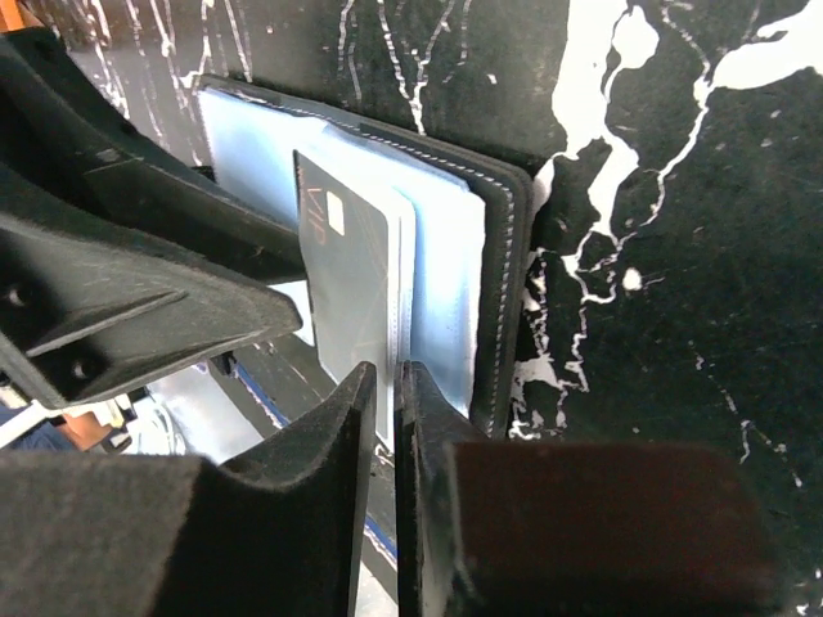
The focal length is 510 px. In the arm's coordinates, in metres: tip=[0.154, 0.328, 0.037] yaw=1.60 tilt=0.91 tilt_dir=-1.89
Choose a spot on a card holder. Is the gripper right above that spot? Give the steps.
Card holder: pixel (498, 183)
Going straight down, the gripper lands at: (390, 367)
Gap right in the image ≈ 0.024 m
Gap up in the image ≈ 0.061 m
Image right, in the arm's axes = (cos(yaw), sin(yaw)) = (cos(1.60), sin(1.60)) = (-0.029, 1.000)
Image up, in the arm's axes = (-sin(yaw), cos(yaw)) = (-1.000, -0.029)
Move = gap right · image right + gap up · image up = 0.024 · (-0.029, 1.000) + 0.061 · (-1.000, -0.029) = (-0.062, 0.022) m
Goal = tip + move = (0.154, 0.328) + (-0.062, 0.022) = (0.092, 0.350) m
Distance to move = √((-0.062)² + 0.022²) = 0.066 m
Lined up (within 0.02 m)? 0.066 ≥ 0.02, so no
